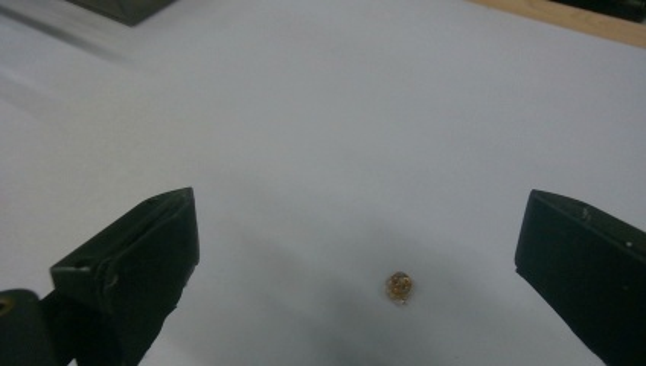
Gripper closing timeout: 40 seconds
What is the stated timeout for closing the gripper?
40 seconds
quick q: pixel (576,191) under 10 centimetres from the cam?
nope
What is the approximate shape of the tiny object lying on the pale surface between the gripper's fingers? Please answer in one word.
Round
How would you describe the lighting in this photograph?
Dim and slightly uneven
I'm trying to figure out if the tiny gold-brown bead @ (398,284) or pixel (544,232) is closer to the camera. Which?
I'd say pixel (544,232).
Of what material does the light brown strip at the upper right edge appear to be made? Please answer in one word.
Wood
